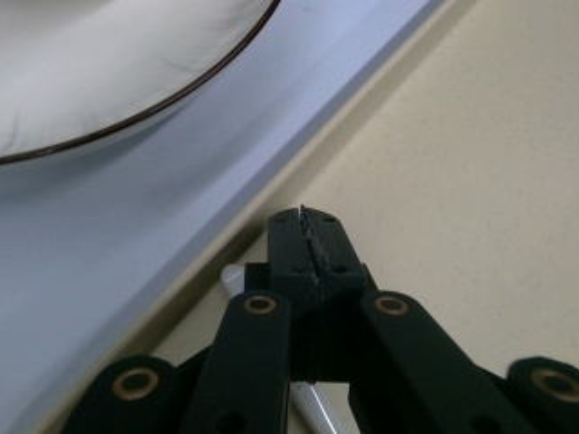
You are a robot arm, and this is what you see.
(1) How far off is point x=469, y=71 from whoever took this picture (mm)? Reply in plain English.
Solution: Looks like 151 mm.
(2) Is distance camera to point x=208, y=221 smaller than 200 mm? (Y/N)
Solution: Y
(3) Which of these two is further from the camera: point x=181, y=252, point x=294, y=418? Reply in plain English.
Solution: That's point x=181, y=252.
